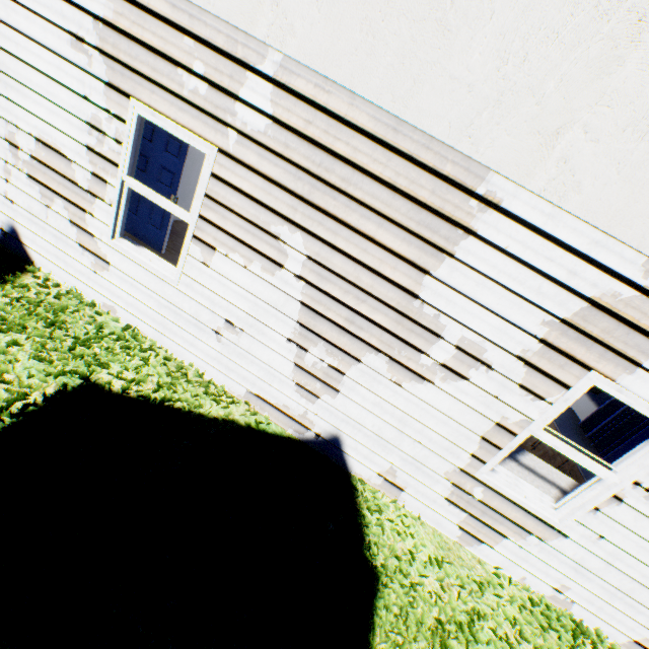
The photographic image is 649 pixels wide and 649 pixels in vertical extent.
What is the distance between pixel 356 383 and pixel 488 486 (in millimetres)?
1822

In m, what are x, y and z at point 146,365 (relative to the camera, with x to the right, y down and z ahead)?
(-2.14, 0.49, 3.91)

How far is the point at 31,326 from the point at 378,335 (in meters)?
3.79

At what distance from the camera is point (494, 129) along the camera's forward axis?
2.47m

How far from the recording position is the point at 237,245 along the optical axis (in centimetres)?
343

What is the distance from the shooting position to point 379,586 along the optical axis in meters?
3.08

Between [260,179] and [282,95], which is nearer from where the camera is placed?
[282,95]

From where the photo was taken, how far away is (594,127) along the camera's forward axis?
230 cm

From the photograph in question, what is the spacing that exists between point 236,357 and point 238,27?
316 centimetres

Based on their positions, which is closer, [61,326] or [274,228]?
[274,228]

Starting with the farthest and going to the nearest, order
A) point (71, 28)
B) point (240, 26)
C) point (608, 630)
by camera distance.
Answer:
point (608, 630)
point (71, 28)
point (240, 26)

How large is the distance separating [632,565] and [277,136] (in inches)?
220

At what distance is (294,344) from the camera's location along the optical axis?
364 centimetres

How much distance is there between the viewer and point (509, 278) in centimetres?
279

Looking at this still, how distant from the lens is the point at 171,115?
3.15 m

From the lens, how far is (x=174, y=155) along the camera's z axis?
5441mm

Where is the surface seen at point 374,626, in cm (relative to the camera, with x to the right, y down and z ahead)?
(43, 256, 275)

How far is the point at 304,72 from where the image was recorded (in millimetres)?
2699

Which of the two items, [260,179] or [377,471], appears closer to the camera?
[260,179]

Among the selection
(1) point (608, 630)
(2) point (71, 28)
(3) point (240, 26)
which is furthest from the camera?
(1) point (608, 630)

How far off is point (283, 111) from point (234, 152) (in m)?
0.60

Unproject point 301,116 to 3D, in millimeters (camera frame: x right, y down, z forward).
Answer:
(-198, -1811, 2820)

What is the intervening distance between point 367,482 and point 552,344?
8.50ft
